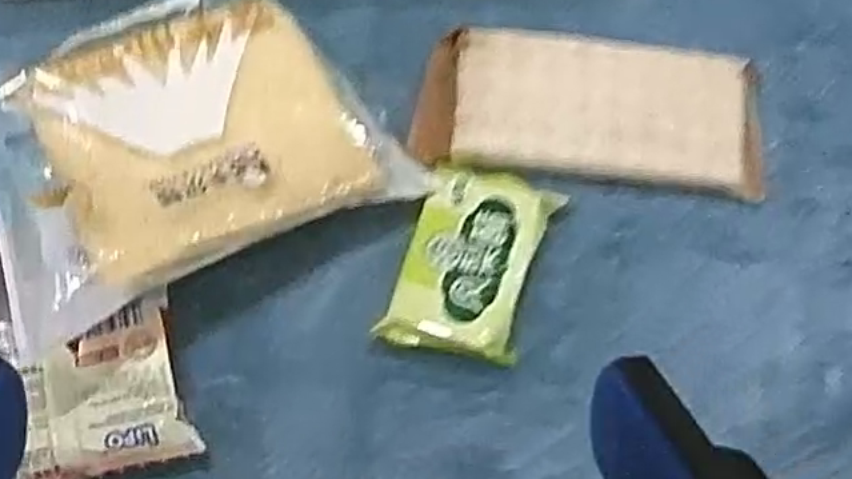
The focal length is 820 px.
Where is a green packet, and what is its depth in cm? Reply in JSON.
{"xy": [467, 264], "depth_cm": 25.6}
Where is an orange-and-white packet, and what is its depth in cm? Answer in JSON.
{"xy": [107, 402], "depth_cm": 25.4}
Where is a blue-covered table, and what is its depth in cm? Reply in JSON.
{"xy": [771, 51], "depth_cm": 28.9}
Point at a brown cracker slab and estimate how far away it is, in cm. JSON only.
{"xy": [594, 108], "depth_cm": 27.9}
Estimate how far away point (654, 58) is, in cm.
28.3
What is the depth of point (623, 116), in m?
0.275
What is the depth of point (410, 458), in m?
0.243
